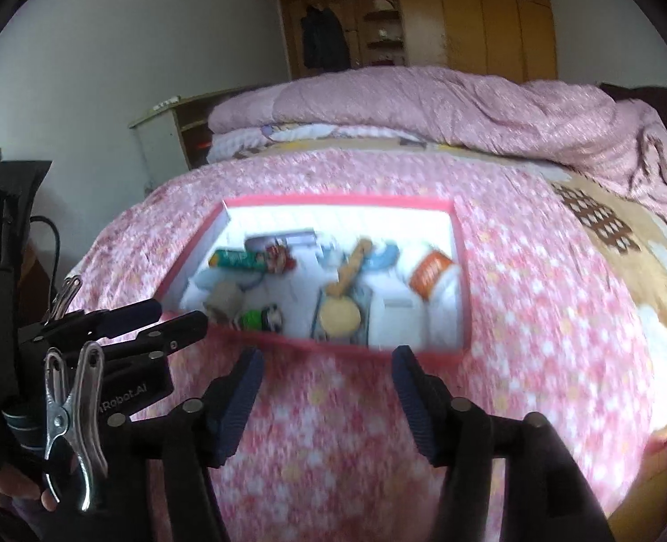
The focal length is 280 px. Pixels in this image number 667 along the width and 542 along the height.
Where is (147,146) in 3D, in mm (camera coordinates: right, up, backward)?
(-1088, 744, -1223)

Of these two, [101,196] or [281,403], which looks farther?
[101,196]

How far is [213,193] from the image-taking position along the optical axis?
437mm

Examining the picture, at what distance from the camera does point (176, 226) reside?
35.7cm

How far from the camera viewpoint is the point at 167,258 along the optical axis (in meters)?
0.32

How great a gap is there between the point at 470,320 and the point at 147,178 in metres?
1.82

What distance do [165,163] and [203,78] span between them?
3.053 ft

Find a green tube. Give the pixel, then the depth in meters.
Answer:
(235, 260), 0.254 meters

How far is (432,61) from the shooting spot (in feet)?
6.47

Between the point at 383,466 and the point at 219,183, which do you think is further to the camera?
the point at 219,183

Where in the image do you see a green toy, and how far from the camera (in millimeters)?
(257, 318), 215 millimeters

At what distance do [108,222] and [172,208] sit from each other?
3.910ft

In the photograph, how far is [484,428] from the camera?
6.0 cm

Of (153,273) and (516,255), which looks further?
(153,273)

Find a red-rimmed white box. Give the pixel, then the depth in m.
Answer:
(341, 199), 0.299 m

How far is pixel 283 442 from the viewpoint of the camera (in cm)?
16.3

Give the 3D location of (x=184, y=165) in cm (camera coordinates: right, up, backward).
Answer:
(-81.3, 58.6, -127.0)

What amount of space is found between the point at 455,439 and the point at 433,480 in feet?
0.39

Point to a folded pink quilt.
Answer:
[440,110]

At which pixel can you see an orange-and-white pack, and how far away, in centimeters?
(431,271), 19.7 centimeters

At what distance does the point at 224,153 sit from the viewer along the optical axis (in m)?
0.85

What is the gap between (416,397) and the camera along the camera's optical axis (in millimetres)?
80
